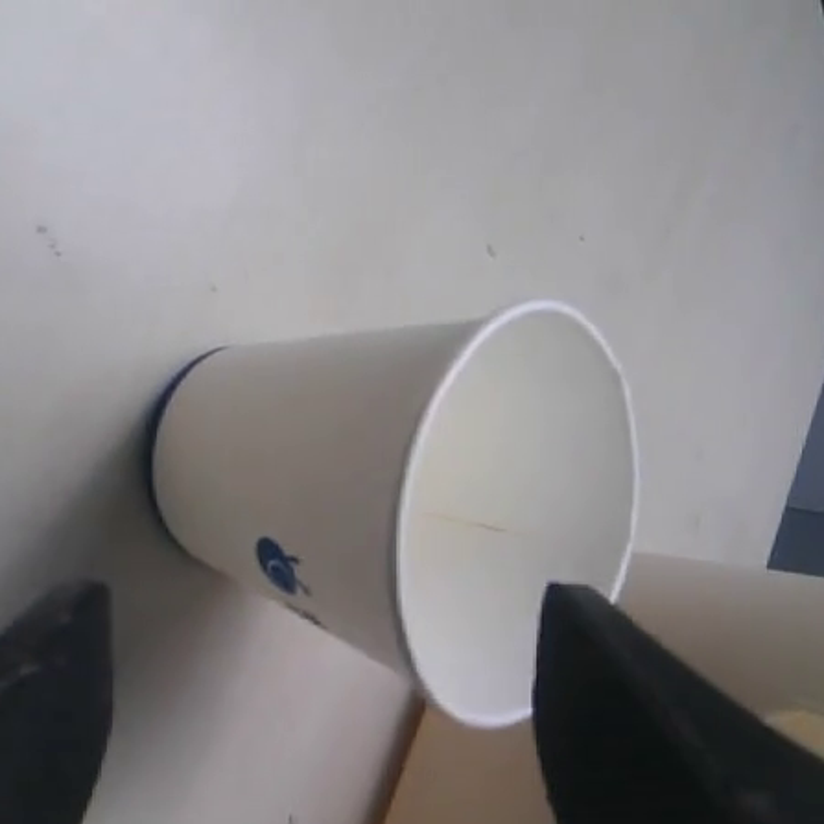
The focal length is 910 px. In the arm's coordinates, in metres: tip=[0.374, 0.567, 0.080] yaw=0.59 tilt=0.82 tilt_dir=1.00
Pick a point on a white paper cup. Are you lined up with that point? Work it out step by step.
White paper cup: at (321, 487)
Spot straight below the gripper: (19, 541)
Gap right in the image ≈ 0.027 m
Gap up in the image ≈ 0.015 m
Image right, in the arm's axes = (cos(yaw), sin(yaw)) = (cos(0.59), sin(0.59)) = (0.831, 0.556)
Image up, in the arm's axes = (-sin(yaw), cos(yaw)) = (-0.556, 0.831)
Move = gap right × image right + gap up × image up = 0.027 × (0.831, 0.556) + 0.015 × (-0.556, 0.831) = (0.014, 0.027) m
Goal = tip + move = (0.374, 0.567) + (0.014, 0.027) = (0.388, 0.594) m
Distance to move = √(0.014² + 0.027²) = 0.030 m
Lined up (within 0.02 m)? 0.030 ≥ 0.02, so no
